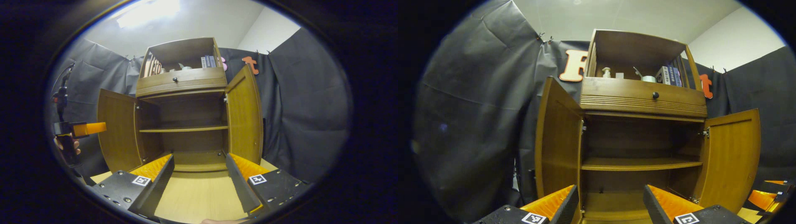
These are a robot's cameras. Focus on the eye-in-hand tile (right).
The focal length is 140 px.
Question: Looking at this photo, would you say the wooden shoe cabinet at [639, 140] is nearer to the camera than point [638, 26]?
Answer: yes

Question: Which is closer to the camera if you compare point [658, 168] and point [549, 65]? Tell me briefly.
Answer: Point [658, 168], by the look of it.

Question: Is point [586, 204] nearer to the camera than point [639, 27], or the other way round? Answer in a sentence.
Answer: Pretty sure it's point [586, 204].

